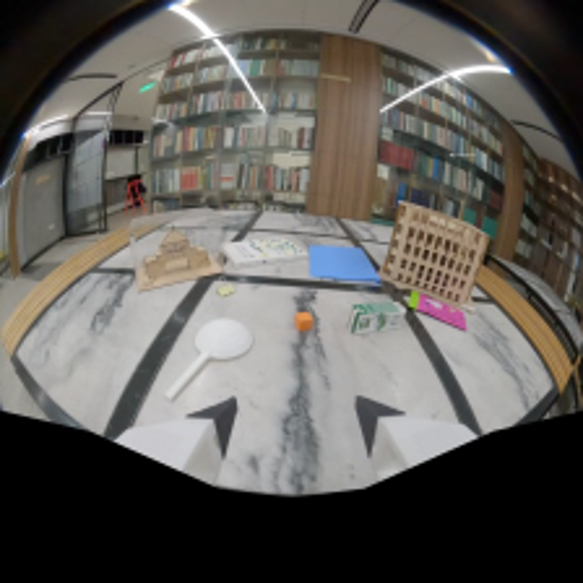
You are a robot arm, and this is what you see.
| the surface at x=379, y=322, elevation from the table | 28 mm |
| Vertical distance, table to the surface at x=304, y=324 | 15 mm |
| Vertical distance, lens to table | 295 mm |
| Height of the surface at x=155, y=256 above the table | 76 mm |
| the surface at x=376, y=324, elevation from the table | 22 mm |
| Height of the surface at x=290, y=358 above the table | 0 mm |
